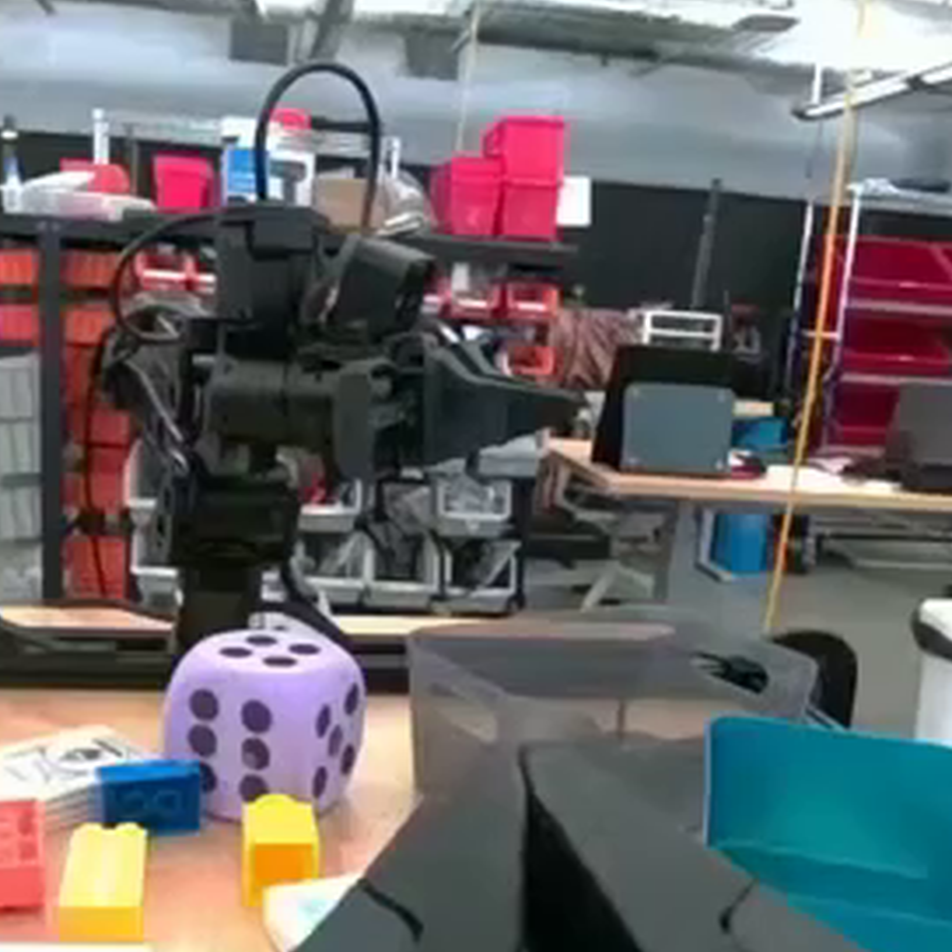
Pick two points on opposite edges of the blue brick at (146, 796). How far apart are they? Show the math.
Physical size ~ 4.7 cm
Endpoints: (99, 796), (201, 796)
Size in the image = 201 - 99 = 102 px
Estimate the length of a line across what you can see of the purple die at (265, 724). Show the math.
Physical size ~ 9.7 cm
Endpoints: (166, 724), (362, 724)
Size in the image = 362 - 166 = 196 px
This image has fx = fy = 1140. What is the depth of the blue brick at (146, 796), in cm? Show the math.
Depth = focal length * physical size / size in the image = 1140 * 4.7 / 102 = 52.5 cm
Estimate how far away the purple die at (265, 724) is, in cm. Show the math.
Depth = focal length * physical size / size in the image = 1140 * 9.7 / 196 = 56.4 cm
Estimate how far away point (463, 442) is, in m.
0.59
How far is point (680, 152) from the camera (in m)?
4.89
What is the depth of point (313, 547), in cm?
236.7
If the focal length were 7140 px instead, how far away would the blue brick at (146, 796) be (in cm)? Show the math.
Depth = focal length * physical size / size in the image = 7140 * 4.7 / 102 = 329.0 cm
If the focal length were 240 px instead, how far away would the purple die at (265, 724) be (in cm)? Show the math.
Depth = focal length * physical size / size in the image = 240 * 9.7 / 196 = 11.9 cm
